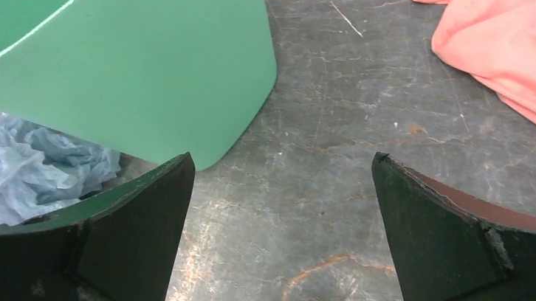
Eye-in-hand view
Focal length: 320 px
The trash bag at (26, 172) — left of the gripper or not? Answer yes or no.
Yes

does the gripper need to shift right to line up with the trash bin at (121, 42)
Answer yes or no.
No

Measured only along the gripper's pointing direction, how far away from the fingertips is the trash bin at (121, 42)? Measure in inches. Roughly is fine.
Approx. 2 inches

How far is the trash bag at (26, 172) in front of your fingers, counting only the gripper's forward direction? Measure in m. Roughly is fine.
Approx. 0.06 meters

